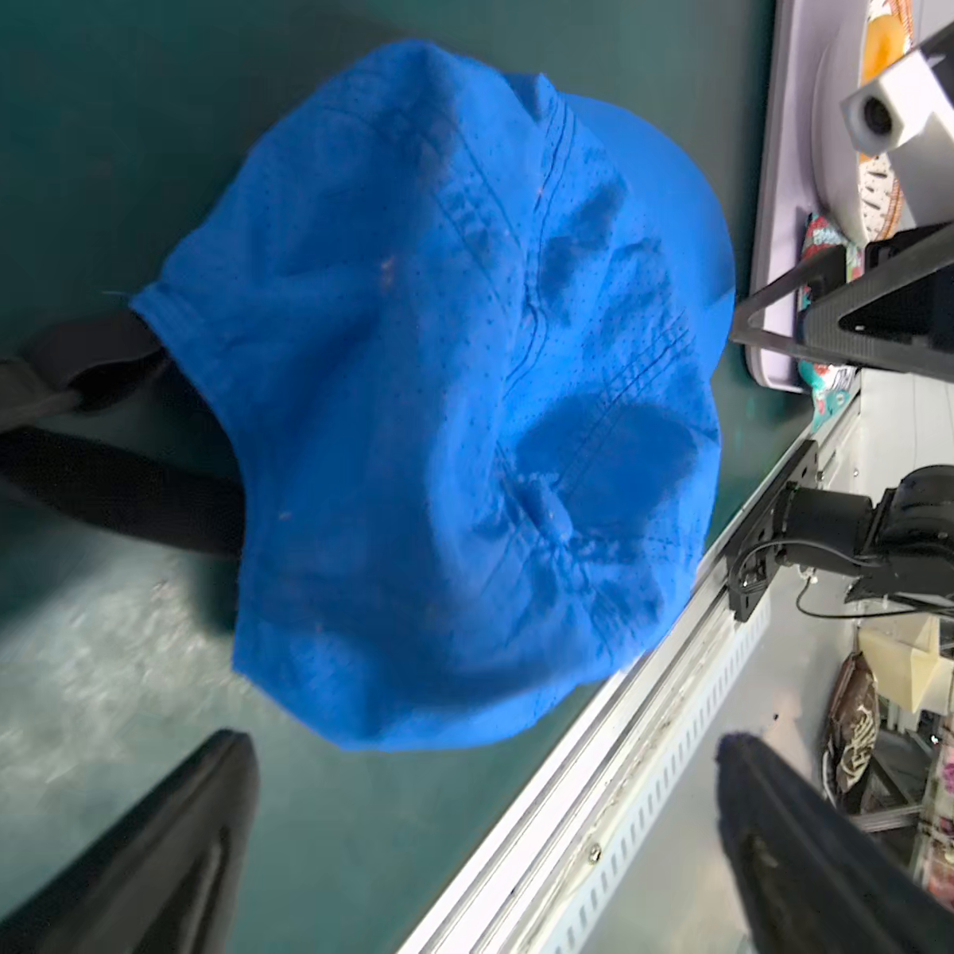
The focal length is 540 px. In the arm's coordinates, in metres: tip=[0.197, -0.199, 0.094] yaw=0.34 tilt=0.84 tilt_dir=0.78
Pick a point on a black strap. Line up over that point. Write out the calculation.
Black strap: pixel (77, 388)
Spot straight below the gripper: (428, 724)
Gap right in the image: about -0.041 m
Gap up in the image: about 0.062 m
Image right, in the arm's axes = (cos(yaw), sin(yaw)) = (cos(0.34), sin(0.34)) = (0.943, 0.333)
Image up, in the arm's axes = (-sin(yaw), cos(yaw)) = (-0.333, 0.943)
Move = gap right * image right + gap up * image up = -0.041 * (0.943, 0.333) + 0.062 * (-0.333, 0.943) = (-0.059, 0.045) m
Target = tip + move = (0.197, -0.199) + (-0.059, 0.045) = (0.138, -0.154) m
Distance to move = sqrt((-0.059)^2 + 0.045^2) = 0.074 m
Already lined up (within 0.02 m)? 0.074 >= 0.02, so no
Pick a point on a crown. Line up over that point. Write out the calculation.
Crown: pixel (432, 397)
Spot straight below the gripper: (428, 724)
Gap right in the image: about 0.002 m
Gap up in the image: about 0.061 m
Image right, in the arm's axes = (cos(yaw), sin(yaw)) = (cos(0.34), sin(0.34)) = (0.943, 0.333)
Image up, in the arm's axes = (-sin(yaw), cos(yaw)) = (-0.333, 0.943)
Move = gap right * image right + gap up * image up = 0.002 * (0.943, 0.333) + 0.061 * (-0.333, 0.943) = (-0.018, 0.058) m
Target = tip + move = (0.197, -0.199) + (-0.018, 0.058) = (0.179, -0.141) m
Distance to move = sqrt((-0.018)^2 + 0.058^2) = 0.061 m
Already lined up (within 0.02 m)? 0.061 >= 0.02, so no
